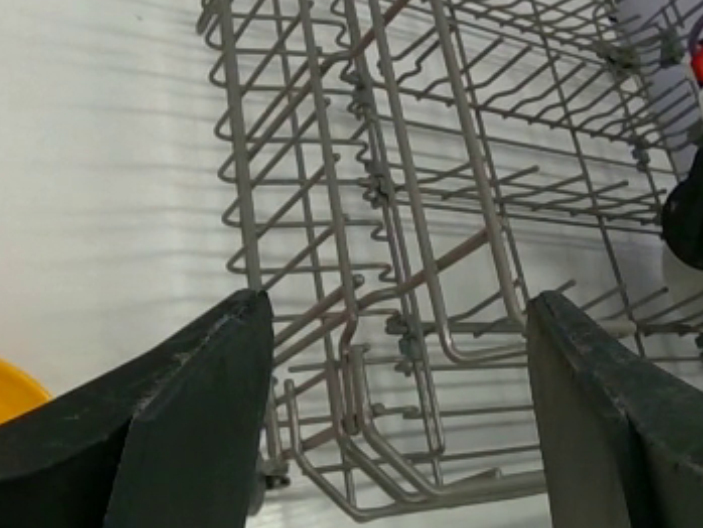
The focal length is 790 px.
further back: pixel (548,254) or pixel (367,418):
pixel (548,254)
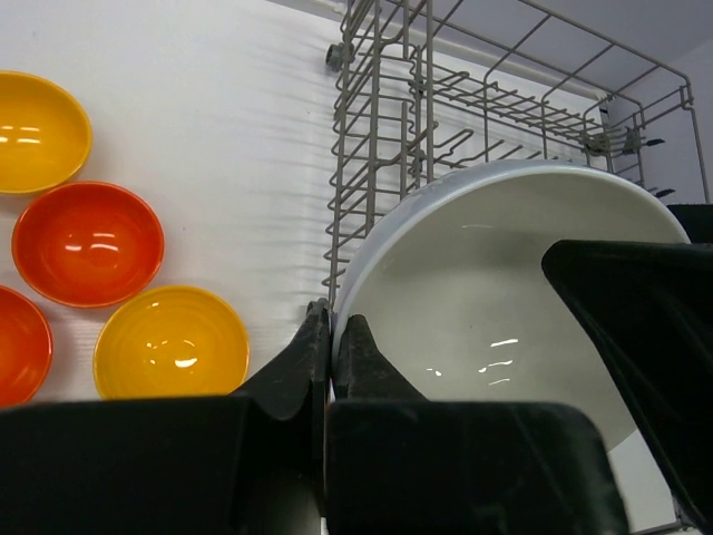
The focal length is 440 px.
further back: pixel (60,319) or pixel (387,309):
pixel (60,319)
